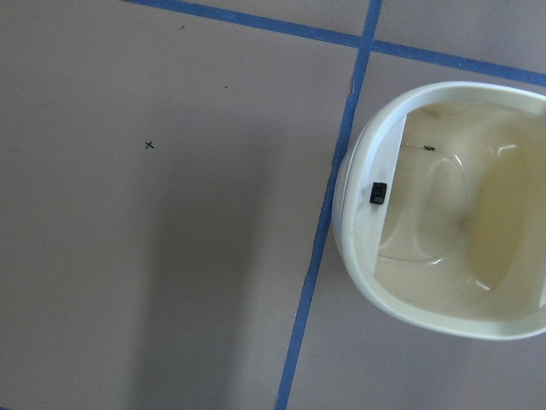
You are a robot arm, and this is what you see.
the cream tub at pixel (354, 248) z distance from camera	8 in
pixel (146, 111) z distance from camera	14 in
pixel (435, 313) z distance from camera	8 in
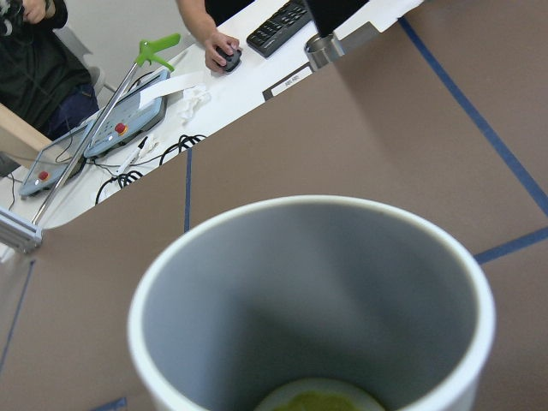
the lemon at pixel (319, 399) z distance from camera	5 in
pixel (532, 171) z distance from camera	14 in
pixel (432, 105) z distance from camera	18 in
